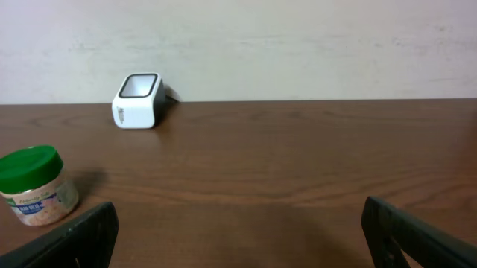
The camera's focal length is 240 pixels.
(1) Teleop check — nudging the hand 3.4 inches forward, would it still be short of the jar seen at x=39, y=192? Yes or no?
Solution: Yes.
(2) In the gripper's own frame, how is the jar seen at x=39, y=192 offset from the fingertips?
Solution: Left: 23.0 centimetres, down: 10.7 centimetres, forward: 15.1 centimetres.
